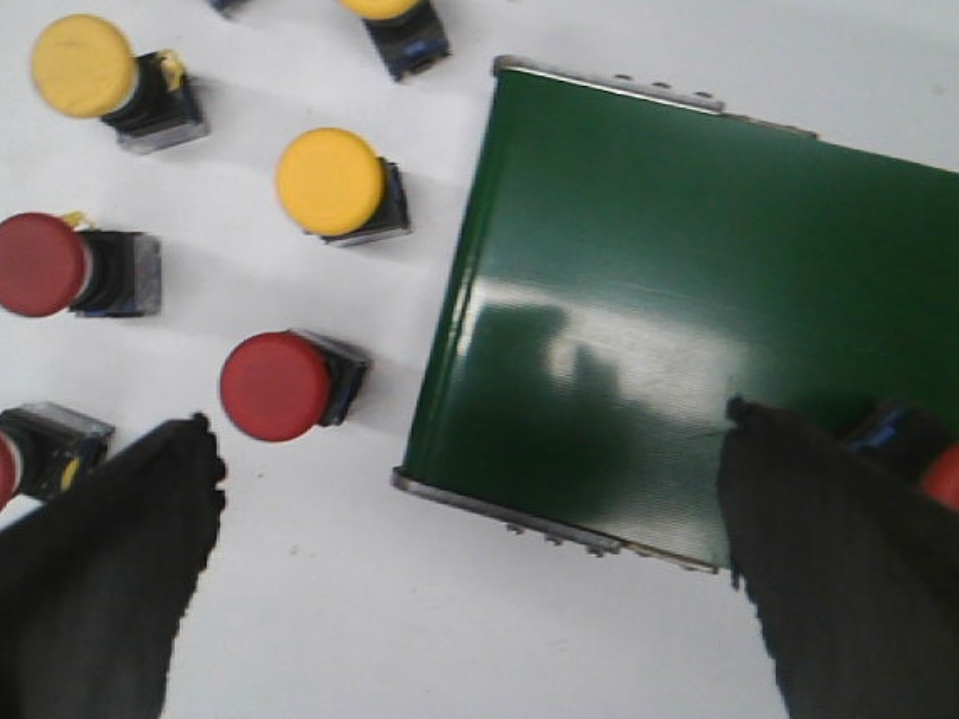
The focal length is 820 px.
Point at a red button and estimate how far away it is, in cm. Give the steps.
Pixel: (274, 375)
Opposite edges: (220, 387), (330, 387)
Apparent size = 330 - 220 = 110 px
Real size ≈ 3.8 cm
Depth = focal length × real size / apparent size = 820 × 3.8 / 110 = 28.3 cm
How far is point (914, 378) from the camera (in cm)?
27.5
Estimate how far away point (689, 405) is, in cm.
28.0
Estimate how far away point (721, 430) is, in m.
0.279
